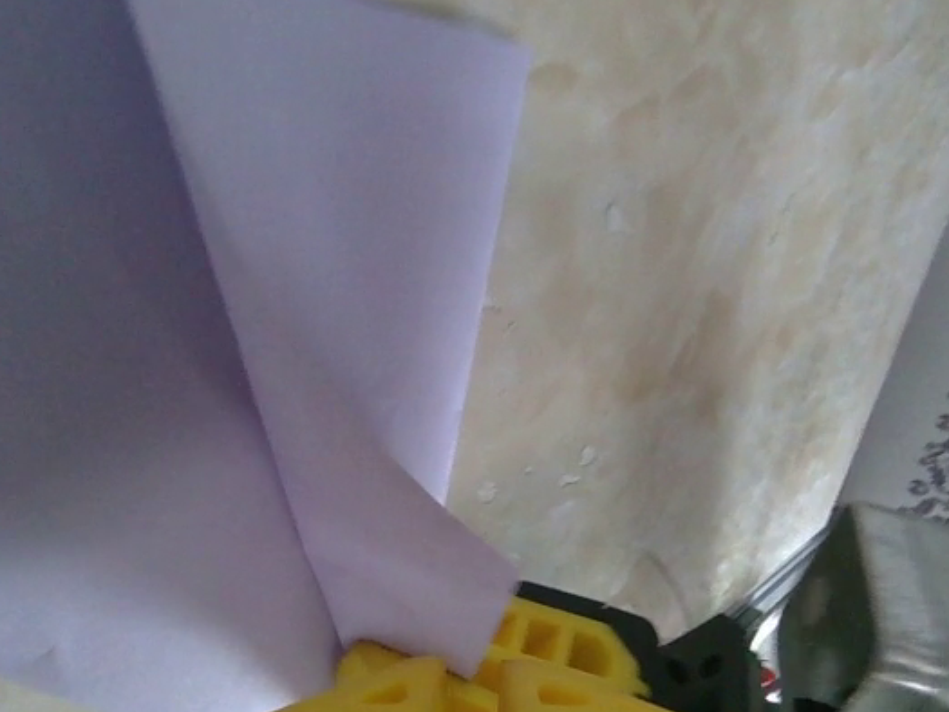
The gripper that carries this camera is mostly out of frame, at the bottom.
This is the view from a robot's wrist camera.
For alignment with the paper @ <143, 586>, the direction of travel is left.
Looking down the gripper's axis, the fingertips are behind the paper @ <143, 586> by 27 millimetres.
